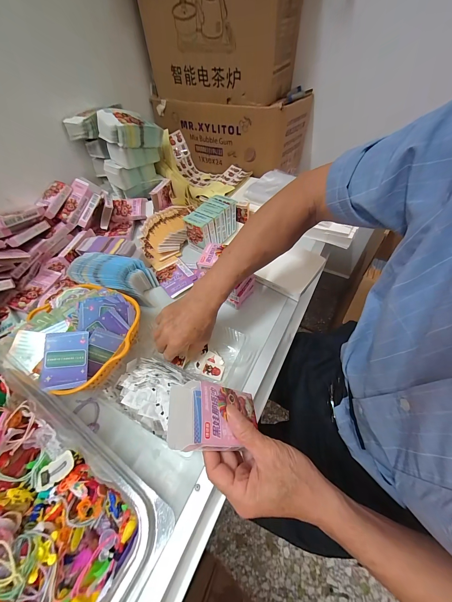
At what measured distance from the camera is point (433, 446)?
19.7 cm

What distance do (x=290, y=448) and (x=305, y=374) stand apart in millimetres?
288

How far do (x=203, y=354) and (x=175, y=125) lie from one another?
3.148 feet

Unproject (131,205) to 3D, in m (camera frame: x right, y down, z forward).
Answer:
(-0.298, -0.302, 0.739)

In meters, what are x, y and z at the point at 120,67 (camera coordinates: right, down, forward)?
(-0.388, -0.857, 0.862)

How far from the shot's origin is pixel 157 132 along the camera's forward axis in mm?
701

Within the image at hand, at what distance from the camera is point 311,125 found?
3.076 feet

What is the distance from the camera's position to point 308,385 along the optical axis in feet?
1.671

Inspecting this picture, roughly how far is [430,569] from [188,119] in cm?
120.8

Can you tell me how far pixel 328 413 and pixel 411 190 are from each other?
15.66 inches

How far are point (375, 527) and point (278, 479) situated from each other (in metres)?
0.100

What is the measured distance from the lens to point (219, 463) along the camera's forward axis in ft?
0.861

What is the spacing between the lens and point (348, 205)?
286mm

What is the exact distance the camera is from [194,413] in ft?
0.902

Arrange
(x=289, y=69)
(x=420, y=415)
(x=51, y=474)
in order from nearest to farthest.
1. (x=420, y=415)
2. (x=51, y=474)
3. (x=289, y=69)

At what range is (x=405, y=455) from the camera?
0.797 feet

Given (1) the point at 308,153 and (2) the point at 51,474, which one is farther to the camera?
(1) the point at 308,153

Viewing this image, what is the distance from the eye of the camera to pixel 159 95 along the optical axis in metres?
0.954

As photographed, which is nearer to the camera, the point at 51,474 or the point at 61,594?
the point at 61,594

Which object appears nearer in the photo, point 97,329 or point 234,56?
point 97,329

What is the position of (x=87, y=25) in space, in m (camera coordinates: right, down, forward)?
(-0.455, -0.906, 0.773)

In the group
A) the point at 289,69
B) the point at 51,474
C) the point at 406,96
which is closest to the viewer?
the point at 51,474

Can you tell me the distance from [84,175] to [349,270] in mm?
1312
